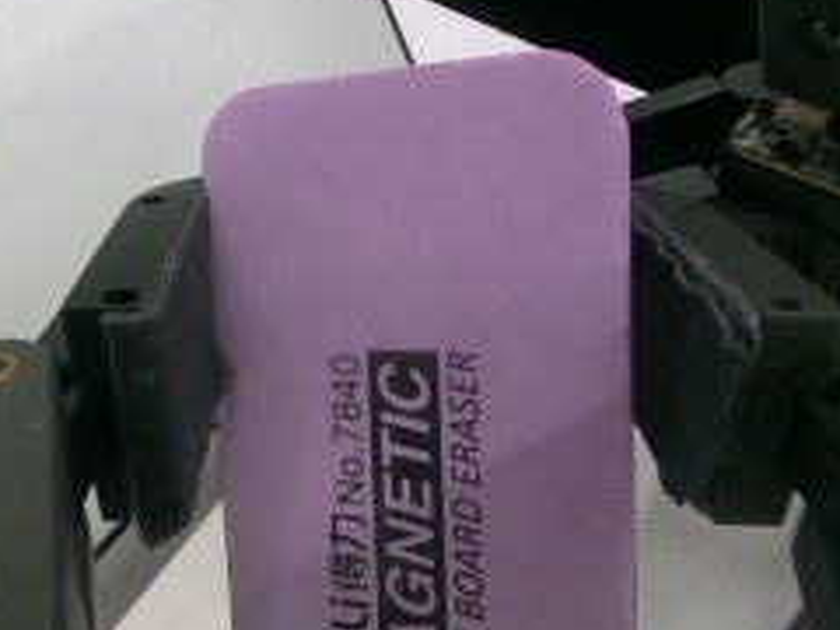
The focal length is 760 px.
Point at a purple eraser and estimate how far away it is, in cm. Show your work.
Location: (418, 187)
Endpoints: (228, 396), (627, 391)
Span in pixels = √((627 - 228)² + (396 - 391)²) = 399 px
Physical span ≈ 5.2 cm
Distance from the camera = focal length · physical span / span in pixels = 760 · 5.2 / 399 = 9.9 cm
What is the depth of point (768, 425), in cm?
7.8
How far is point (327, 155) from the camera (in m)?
0.097
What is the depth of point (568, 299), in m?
0.092
